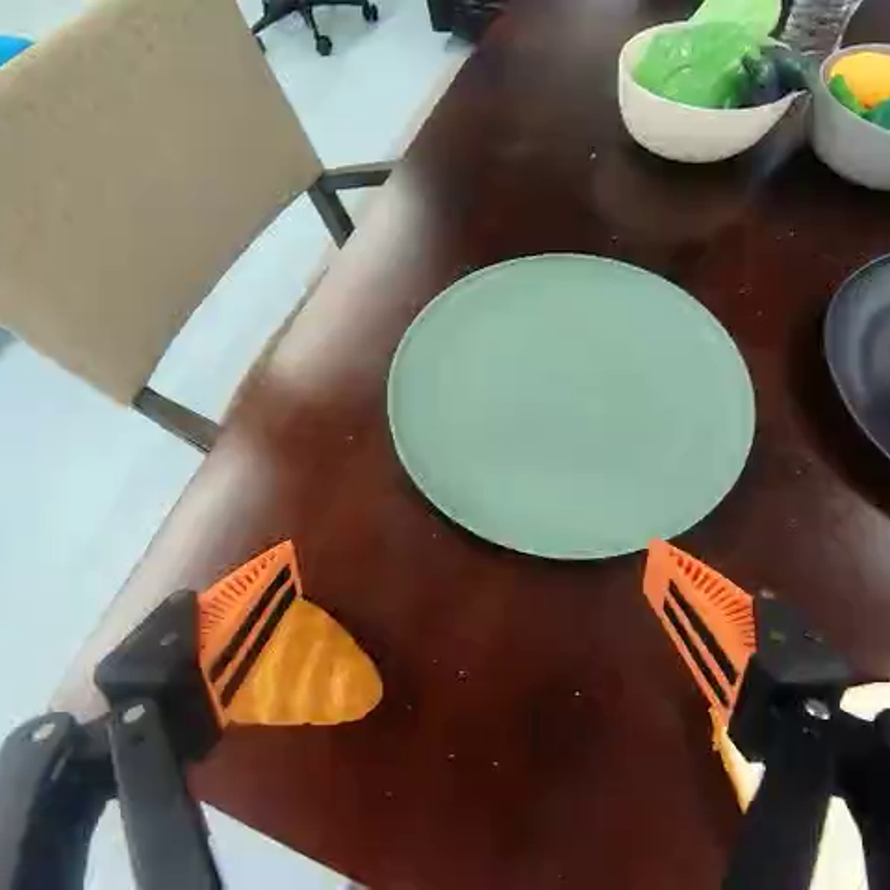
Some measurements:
distance camera the green plate at (x=572, y=399)
I need it in cm. Tell me briefly.
32.8 centimetres from the camera.

Planning a pinch grasp on the green plate at (x=572, y=399): how wide is it in cm? Tell me briefly.
Around 25.5 centimetres across.

How far do you reckon the green plate at (x=572, y=399) is from the dark plate at (x=876, y=310) in cm? Tell me briefly.
That's roughly 25.3 centimetres.

